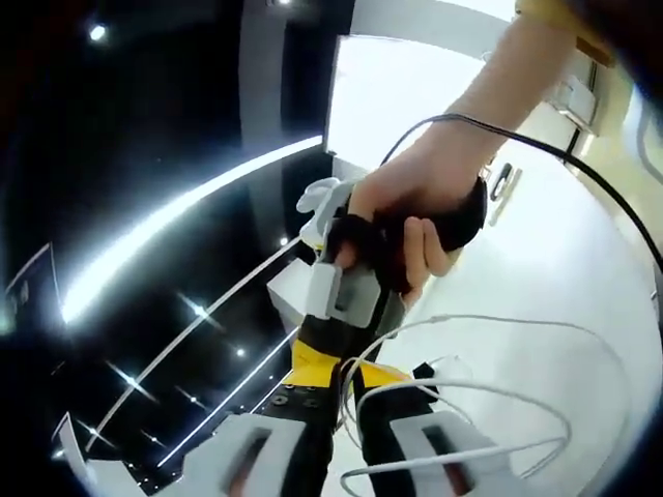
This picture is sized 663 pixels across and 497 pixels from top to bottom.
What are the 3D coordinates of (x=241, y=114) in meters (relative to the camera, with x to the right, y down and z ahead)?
(-0.976, -1.433, 1.627)

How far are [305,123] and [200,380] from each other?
14.873 feet

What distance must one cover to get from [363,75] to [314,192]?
2.610m

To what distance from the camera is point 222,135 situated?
160.6 centimetres

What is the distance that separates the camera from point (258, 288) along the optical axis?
328.3cm

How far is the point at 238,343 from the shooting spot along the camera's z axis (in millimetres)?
3475

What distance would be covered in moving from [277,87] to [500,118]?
248.7cm

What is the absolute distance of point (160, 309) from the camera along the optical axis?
193.4cm

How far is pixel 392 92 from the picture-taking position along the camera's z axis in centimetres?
180.5

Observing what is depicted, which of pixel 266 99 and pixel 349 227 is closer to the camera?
pixel 349 227

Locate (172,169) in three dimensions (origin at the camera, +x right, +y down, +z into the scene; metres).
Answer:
(-1.516, -0.821, 1.397)

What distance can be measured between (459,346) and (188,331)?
10.648 feet

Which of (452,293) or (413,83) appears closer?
(452,293)

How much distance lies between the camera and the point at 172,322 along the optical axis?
2154mm

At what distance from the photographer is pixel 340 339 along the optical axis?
12.3 cm

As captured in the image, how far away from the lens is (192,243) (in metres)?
2.011

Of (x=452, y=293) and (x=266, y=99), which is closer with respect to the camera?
(x=452, y=293)
